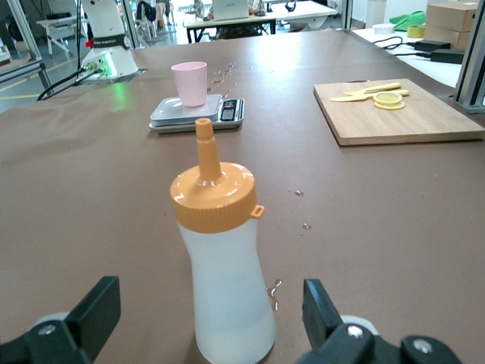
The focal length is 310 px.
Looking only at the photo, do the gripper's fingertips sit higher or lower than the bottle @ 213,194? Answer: lower
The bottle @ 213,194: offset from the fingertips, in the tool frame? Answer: left 0.001 m; up 0.044 m; forward 0.021 m
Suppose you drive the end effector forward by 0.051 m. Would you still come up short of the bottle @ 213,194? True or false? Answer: false
